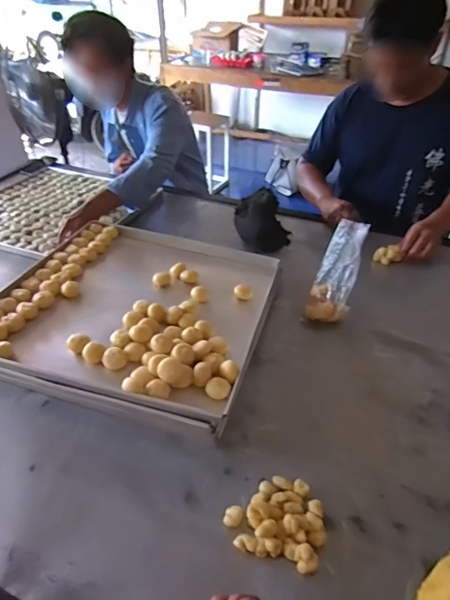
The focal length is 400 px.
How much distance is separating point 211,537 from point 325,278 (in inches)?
21.90

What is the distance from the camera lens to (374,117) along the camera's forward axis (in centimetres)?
123.5

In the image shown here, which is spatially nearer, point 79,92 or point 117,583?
point 117,583

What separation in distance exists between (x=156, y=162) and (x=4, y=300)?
2.135 ft

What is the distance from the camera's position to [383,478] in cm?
61.2

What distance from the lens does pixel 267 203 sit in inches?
42.76

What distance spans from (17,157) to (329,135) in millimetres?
1924

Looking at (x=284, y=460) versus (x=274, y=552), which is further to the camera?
(x=284, y=460)

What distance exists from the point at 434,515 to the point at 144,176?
3.515ft

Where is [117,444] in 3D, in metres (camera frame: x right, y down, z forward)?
(-0.178, 0.240, 0.665)

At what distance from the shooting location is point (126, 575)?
20.51 inches

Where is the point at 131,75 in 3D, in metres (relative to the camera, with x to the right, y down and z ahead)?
(-0.329, -0.787, 1.403)

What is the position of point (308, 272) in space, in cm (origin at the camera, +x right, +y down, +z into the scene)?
(22.1, -7.4, 106.6)

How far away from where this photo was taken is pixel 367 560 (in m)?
0.525

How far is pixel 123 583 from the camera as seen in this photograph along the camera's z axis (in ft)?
1.687

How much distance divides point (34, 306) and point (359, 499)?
0.663 meters

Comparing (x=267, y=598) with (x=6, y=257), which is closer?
(x=267, y=598)

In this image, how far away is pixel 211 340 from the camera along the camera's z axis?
2.341ft

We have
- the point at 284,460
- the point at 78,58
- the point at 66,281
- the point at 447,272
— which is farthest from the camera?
the point at 78,58

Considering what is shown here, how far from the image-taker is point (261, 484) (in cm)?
59.3

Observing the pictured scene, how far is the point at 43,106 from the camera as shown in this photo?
191.6 cm

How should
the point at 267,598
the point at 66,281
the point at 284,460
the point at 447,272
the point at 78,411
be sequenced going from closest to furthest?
the point at 267,598
the point at 284,460
the point at 78,411
the point at 66,281
the point at 447,272

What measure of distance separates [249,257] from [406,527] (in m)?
0.639
